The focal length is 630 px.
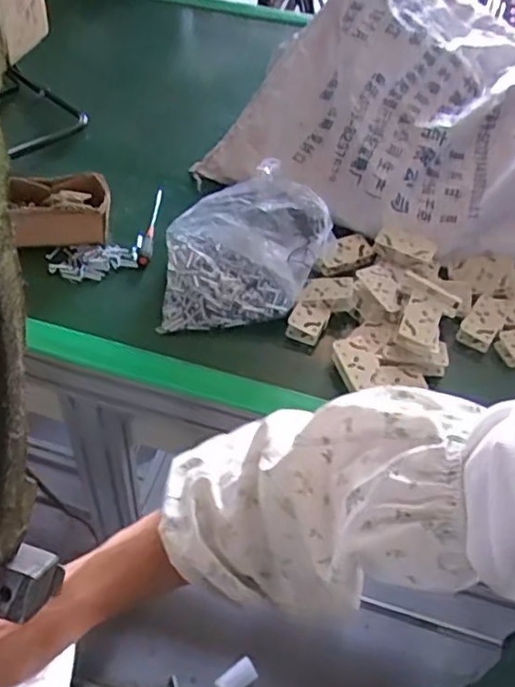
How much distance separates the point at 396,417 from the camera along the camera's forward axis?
340 millimetres

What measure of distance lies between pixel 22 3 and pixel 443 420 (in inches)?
10.58

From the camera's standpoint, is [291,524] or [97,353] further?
[97,353]

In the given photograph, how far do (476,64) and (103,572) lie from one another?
0.99 meters

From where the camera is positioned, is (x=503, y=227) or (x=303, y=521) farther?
(x=503, y=227)

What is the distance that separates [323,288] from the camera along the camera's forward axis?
81.5cm

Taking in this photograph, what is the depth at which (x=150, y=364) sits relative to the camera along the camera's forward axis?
0.75m

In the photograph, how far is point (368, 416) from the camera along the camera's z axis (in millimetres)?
352

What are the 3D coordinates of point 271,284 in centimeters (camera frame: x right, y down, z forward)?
(1.8, -7.6, 80.2)

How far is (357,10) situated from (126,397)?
70.7 cm

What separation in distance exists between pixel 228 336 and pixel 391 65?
19.52 inches

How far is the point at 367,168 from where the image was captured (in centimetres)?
91.0

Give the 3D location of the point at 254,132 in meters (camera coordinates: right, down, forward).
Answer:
(-0.006, -0.349, 1.030)

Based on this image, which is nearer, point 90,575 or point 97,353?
point 90,575

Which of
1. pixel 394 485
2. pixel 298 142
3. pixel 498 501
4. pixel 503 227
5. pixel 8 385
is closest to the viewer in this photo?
pixel 8 385

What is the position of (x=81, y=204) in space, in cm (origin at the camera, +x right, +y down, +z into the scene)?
(-24.5, -19.3, 86.0)

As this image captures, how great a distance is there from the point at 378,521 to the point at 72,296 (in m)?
0.61

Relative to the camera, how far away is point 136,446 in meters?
0.92

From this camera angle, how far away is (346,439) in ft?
1.19

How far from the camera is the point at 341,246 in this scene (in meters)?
0.89

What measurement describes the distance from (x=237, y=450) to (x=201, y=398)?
1.025ft

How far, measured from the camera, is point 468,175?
0.92 m

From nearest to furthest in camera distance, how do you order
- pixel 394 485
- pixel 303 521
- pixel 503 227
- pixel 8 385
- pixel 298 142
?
pixel 8 385, pixel 394 485, pixel 303 521, pixel 503 227, pixel 298 142
